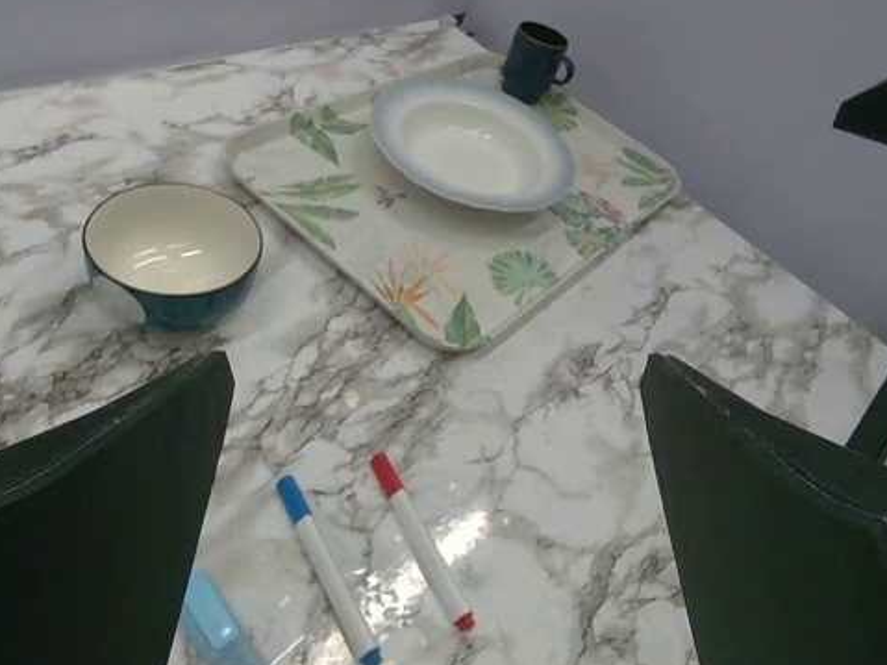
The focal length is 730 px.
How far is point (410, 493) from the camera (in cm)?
47.8
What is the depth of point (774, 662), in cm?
8.7
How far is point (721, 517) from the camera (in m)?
0.105
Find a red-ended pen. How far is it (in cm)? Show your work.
Pixel: (428, 558)
Edges: (376, 456), (466, 630)
Apparent size = sqrt((466 - 376)^2 + (630 - 456)^2) = 196 px
True size: about 12.1 cm
Distance = focal length * true size / apparent size = 730 * 12.1 / 196 = 45.1 cm
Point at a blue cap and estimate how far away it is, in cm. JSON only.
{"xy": [287, 486], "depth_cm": 44.7}
